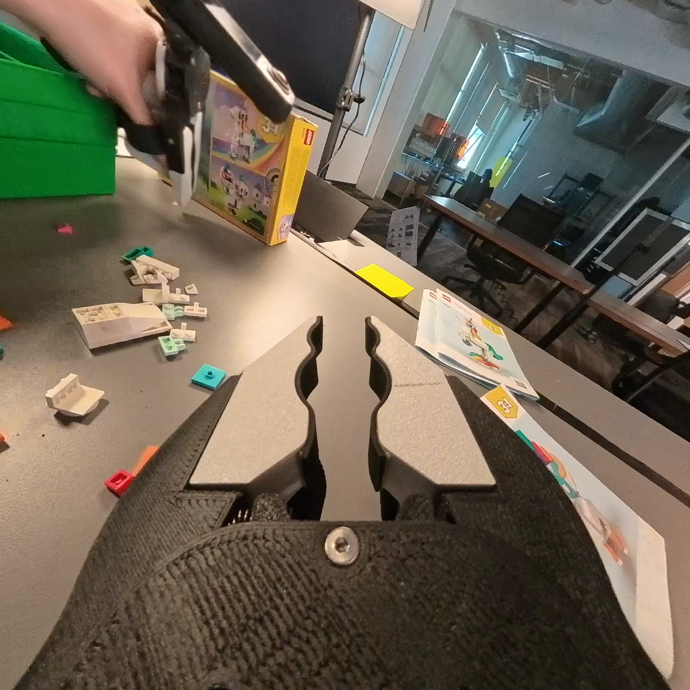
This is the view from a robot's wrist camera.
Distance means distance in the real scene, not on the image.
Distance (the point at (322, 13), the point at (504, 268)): 2.07 m
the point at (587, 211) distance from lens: 4.67 m
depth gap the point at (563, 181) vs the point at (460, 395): 4.56 m
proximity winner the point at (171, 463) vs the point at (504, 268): the point at (171, 463)
